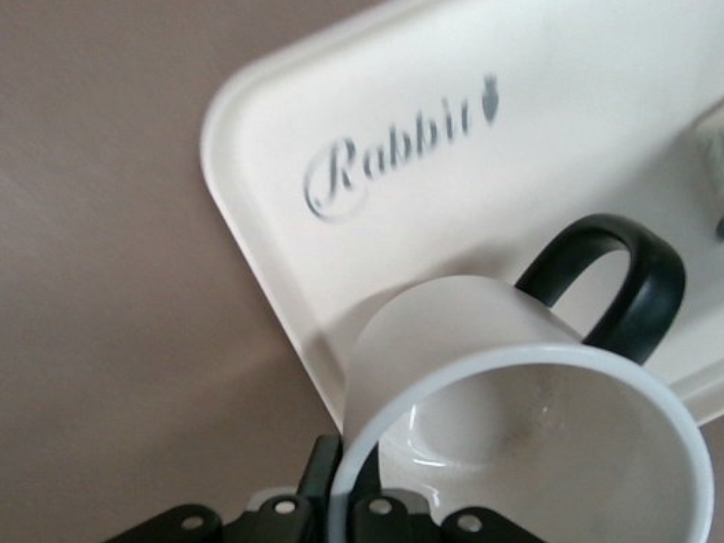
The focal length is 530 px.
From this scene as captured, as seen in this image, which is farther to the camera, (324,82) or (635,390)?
(324,82)

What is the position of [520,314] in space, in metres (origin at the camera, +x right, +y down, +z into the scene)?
(0.043, 0.012, 0.144)

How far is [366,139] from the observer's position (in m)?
0.205

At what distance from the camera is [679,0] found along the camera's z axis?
207 mm

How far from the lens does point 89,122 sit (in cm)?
19.7

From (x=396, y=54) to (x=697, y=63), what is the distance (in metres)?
0.125

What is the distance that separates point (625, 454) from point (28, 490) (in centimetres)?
23.6

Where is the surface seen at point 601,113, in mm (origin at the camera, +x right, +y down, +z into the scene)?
(97, -64, 214)

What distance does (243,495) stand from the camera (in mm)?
238

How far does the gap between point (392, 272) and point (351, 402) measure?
0.075 m

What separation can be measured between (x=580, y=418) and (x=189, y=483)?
0.547 ft

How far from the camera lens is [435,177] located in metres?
0.212

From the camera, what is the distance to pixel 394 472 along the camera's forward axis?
209 mm

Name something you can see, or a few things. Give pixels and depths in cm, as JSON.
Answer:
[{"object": "cup", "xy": [527, 458], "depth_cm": 20.3}, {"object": "cream tray", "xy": [266, 170], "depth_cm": 20.3}]

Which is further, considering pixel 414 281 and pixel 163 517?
pixel 414 281

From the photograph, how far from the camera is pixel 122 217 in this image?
8.09 inches

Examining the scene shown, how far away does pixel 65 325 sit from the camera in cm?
21.3

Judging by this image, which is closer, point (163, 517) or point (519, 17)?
point (163, 517)
